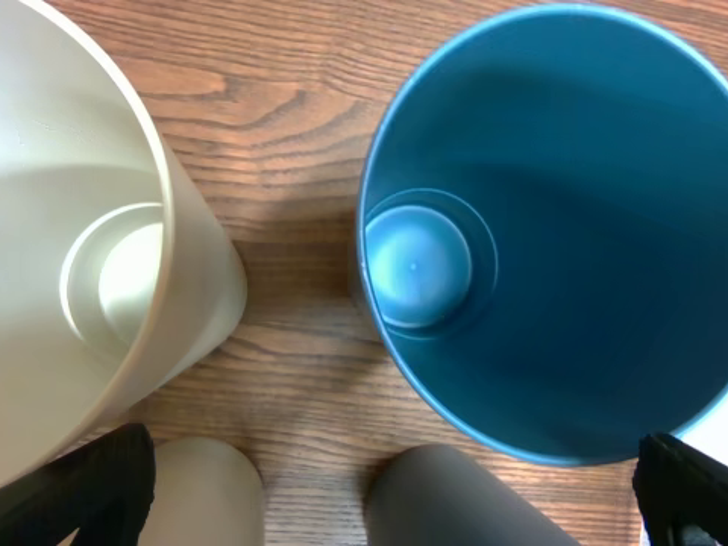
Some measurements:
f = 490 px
Q: In the wrist camera, up or down from the end effector centerline, how far is the blue cup at (569, 234) in inches?
A: 0.4 in up.
Q: Estimate how far the blue cup at (569, 234) sits to the left or right of the gripper tips. Use inches.
A: 2.3 in right.
Q: Could you estimate how far the beige cup at (78, 272) is from the fingertips of the gripper in inches?
A: 6.6 in.
Q: Along the approach direction, how far is the blue cup at (569, 234) past the fingertips in inches?
A: 3.5 in.
